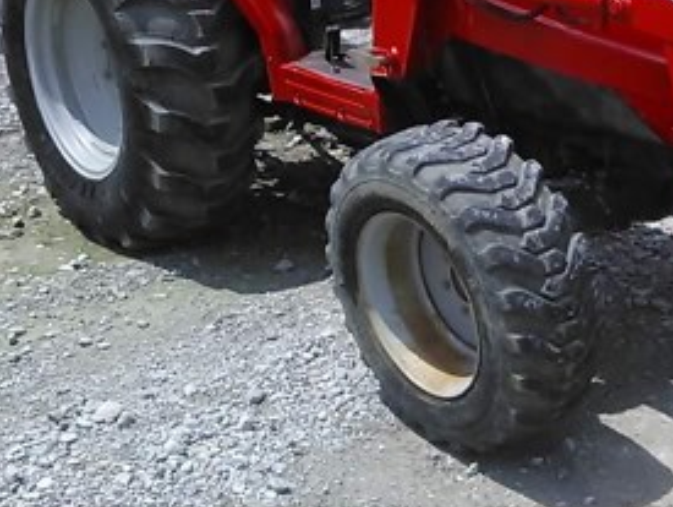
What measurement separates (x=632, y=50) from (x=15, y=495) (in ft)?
6.01

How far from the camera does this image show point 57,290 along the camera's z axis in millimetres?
4770

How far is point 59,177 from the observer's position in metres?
5.21

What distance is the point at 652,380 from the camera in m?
4.07

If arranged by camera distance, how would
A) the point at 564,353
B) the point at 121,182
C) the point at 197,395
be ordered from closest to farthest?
the point at 564,353 < the point at 197,395 < the point at 121,182

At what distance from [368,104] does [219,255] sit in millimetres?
1031

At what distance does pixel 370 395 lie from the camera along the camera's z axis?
4.01m

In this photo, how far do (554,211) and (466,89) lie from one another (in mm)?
864

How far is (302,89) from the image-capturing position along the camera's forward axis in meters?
4.44

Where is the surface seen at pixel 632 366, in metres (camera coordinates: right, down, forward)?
(0.84, 0.32, 4.15)

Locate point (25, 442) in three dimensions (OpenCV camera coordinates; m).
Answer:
(-0.79, 0.48, 3.85)

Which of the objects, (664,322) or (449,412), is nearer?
(449,412)

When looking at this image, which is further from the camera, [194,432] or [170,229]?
[170,229]

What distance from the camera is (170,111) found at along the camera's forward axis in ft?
14.9

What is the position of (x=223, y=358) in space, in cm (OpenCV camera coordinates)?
(-32, 30, 425)

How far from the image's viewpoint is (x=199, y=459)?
3.74 meters

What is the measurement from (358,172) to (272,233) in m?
1.47

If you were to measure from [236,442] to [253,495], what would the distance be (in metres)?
0.25

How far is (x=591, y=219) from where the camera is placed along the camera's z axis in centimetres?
407

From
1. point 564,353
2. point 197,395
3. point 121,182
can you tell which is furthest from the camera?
point 121,182

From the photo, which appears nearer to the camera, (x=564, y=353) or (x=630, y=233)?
(x=564, y=353)

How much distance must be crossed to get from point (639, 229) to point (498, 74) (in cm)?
117

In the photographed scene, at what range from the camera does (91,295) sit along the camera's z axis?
4.72 m
